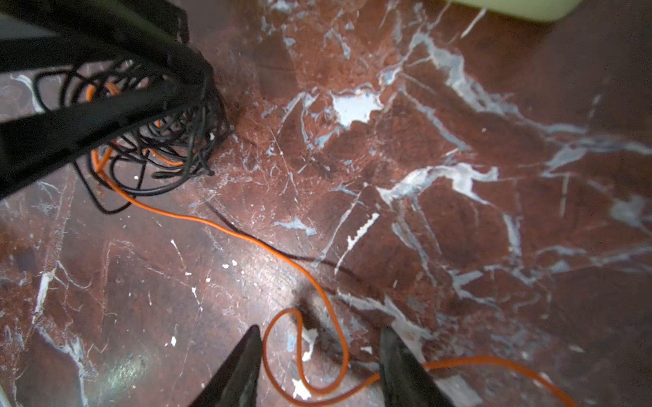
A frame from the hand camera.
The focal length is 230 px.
What's the range from the camera to point (573, 51)? Reply in plain English. -> 77 millimetres from the camera.
Please report the distance between the lens and point (482, 318). Reply in plain English. -> Its depth is about 86 millimetres.
How far is point (448, 15) from me, looking through this camera? Reply in plain English. -> Somewhere near 89 millimetres.
Compute the depth of point (163, 90) in camera coordinates. Reply in plain English. -> About 83 millimetres.
What is the distance between the camera and point (258, 185)? Reply in plain English. -> The depth is 117 millimetres.
Point (265, 353) — depth? Reply in plain English. -> 116 millimetres from the camera.
